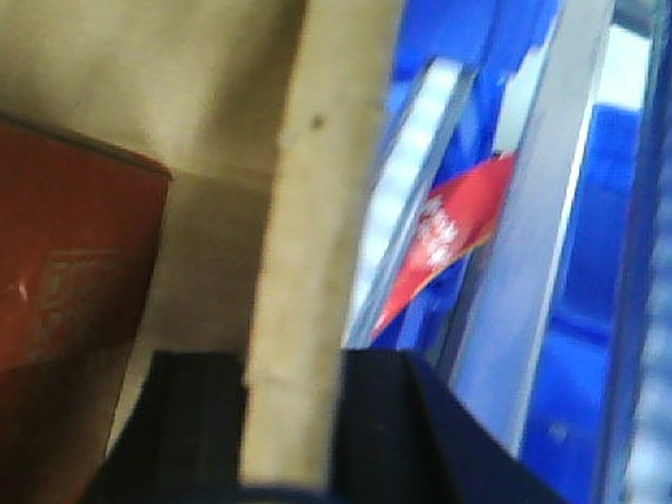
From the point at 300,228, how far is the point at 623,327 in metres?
0.432

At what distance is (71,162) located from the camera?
175 millimetres

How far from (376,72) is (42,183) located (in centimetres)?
11.1

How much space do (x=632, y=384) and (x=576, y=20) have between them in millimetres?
271

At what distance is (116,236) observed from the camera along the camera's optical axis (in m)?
0.207

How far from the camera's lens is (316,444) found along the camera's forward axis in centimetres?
7.6

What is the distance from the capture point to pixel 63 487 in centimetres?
21.0

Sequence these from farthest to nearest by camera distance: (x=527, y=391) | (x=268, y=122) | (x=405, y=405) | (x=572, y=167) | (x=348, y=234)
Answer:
(x=572, y=167), (x=527, y=391), (x=268, y=122), (x=405, y=405), (x=348, y=234)

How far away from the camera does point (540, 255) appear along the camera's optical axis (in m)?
0.458

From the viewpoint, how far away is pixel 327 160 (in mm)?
73

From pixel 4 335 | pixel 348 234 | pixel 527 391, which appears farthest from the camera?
pixel 527 391

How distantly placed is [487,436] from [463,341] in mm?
340

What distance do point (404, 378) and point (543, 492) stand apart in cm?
2.7

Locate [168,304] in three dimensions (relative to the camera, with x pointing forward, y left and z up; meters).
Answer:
(0.246, 0.052, -0.017)

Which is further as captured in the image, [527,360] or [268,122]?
[527,360]

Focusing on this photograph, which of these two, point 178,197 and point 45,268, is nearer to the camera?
point 45,268

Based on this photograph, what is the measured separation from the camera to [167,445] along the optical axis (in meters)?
0.091

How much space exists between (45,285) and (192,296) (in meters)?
0.076

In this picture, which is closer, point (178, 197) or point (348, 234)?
point (348, 234)

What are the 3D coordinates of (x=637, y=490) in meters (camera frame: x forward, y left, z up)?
(0.408, -0.145, -0.115)

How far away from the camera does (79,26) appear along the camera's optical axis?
0.824ft

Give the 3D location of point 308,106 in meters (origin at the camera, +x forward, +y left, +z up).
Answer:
(0.074, 0.003, 0.014)

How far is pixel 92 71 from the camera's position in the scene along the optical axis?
0.251m
